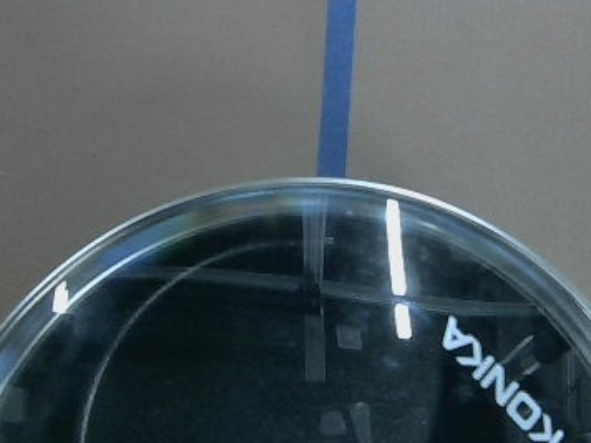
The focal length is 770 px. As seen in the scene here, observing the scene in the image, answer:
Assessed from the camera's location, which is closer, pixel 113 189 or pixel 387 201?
pixel 387 201

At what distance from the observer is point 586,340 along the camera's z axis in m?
0.210

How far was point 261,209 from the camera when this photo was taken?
0.706 ft

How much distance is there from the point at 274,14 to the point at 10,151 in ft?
0.335

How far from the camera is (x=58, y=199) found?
26.6 centimetres

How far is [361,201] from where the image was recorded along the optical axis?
0.698ft

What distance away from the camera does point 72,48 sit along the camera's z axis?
26.7 centimetres

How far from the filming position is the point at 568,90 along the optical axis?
0.269 meters

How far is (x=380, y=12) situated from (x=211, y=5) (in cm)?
5.9

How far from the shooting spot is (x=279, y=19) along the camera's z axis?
10.56 inches

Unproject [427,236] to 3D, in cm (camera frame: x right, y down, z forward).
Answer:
(3.7, 0.4, 21.5)

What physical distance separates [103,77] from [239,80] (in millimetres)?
47

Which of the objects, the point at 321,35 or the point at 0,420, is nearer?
the point at 0,420

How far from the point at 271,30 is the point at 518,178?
101 millimetres

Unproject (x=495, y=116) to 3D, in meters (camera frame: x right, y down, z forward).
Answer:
(0.070, -0.037, 0.269)

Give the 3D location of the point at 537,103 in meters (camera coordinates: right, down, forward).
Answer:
(0.085, -0.042, 0.269)

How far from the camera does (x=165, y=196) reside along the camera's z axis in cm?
26.6

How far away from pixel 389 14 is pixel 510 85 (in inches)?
1.95

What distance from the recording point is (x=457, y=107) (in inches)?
10.57

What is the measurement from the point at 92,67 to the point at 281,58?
0.213 ft

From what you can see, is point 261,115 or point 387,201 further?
point 261,115
